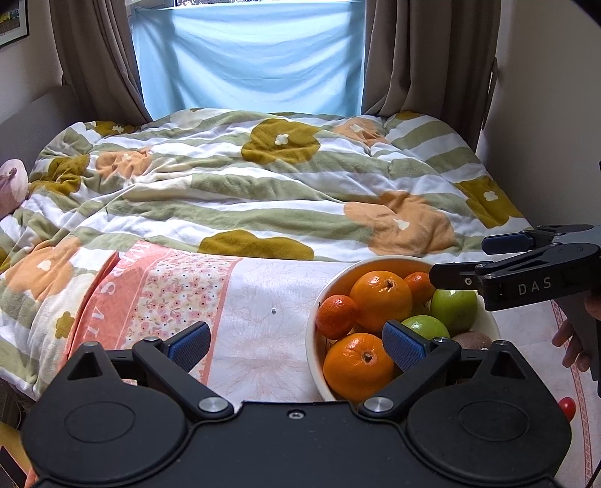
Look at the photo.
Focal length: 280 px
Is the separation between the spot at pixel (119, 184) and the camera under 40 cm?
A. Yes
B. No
B
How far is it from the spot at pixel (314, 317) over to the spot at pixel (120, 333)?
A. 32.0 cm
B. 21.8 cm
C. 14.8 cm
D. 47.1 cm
B
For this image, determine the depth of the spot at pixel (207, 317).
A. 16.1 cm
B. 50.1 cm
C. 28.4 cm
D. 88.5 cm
C
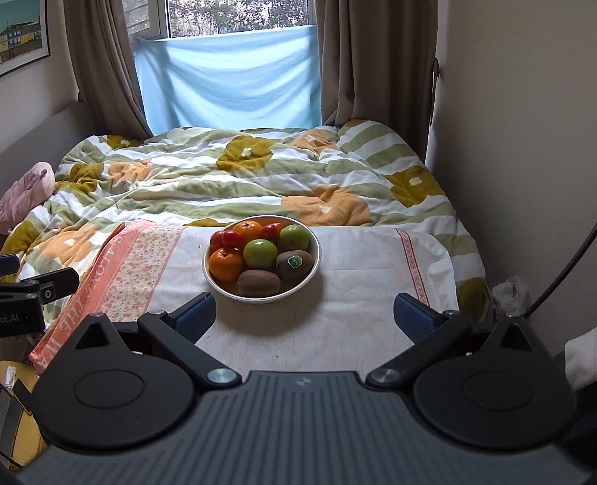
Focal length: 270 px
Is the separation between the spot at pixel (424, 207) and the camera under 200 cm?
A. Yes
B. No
A
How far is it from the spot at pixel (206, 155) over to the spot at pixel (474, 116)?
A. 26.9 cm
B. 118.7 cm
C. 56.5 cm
B
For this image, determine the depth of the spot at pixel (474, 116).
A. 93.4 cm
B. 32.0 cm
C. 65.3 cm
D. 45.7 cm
A
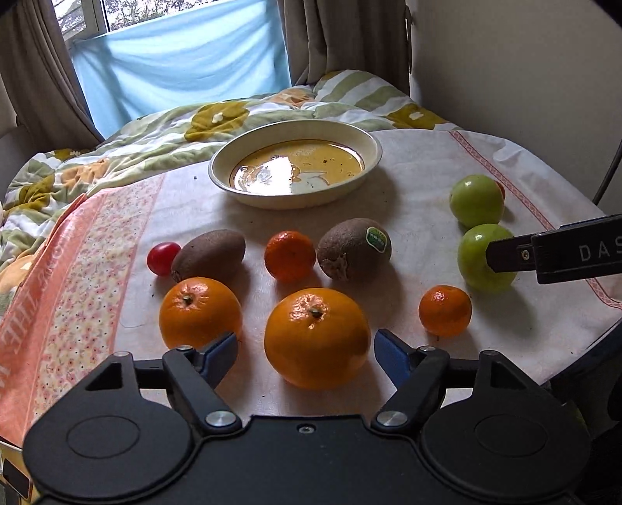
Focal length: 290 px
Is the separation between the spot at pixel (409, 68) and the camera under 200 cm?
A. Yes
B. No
A
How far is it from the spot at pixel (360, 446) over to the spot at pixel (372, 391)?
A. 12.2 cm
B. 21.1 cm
A
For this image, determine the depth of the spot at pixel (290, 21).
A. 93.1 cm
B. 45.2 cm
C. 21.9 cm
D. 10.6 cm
A
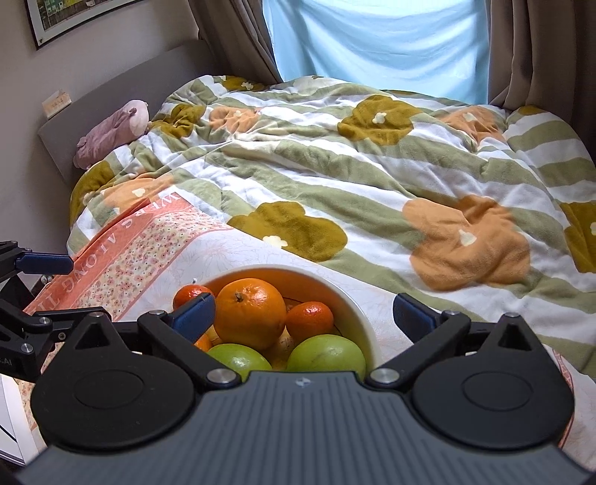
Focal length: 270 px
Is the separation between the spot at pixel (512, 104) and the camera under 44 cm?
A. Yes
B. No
B
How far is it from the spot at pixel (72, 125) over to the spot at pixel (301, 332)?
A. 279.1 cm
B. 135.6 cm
B
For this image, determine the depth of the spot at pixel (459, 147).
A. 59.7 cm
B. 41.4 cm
A
